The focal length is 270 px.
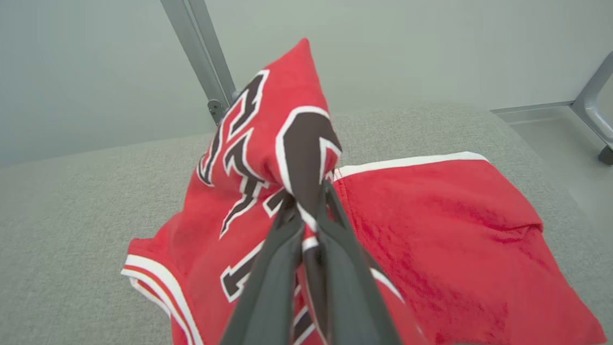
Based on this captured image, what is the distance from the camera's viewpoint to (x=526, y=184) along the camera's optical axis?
0.935 ft

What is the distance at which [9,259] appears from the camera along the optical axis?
0.861 feet

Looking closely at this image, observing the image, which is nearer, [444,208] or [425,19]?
[444,208]

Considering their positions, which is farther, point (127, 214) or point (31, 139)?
point (31, 139)

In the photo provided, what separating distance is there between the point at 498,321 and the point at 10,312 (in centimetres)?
40.3

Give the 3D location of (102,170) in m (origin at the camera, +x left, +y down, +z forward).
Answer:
(0.272, -0.003, 0.344)

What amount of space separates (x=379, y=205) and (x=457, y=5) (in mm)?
539

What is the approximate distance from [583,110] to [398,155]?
2.748 feet

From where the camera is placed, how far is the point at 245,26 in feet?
1.74

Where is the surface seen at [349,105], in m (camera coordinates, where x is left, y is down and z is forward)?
(-0.111, -0.175, 0.698)

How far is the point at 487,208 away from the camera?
0.739ft

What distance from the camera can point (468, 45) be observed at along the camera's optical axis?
602mm

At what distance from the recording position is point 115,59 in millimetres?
542

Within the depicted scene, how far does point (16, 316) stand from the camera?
0.736 ft

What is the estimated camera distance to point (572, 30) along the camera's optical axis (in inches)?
23.43

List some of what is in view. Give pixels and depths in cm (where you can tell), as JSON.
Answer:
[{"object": "metal post", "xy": [192, 43], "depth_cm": 53.9}, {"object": "white band", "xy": [417, 163]}, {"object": "garment", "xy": [274, 130]}]

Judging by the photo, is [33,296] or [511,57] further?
[511,57]

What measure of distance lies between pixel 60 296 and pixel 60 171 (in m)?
0.20
